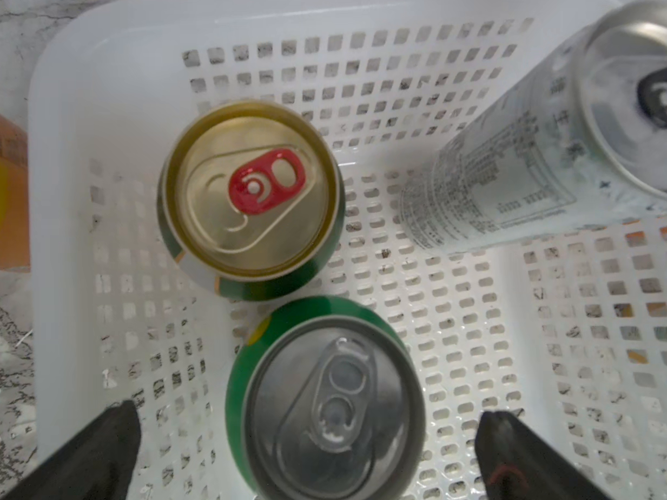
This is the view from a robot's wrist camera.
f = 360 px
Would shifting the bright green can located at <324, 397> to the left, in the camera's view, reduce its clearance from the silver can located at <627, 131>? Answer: no
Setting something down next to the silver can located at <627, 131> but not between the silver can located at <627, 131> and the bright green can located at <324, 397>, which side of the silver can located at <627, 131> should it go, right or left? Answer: right
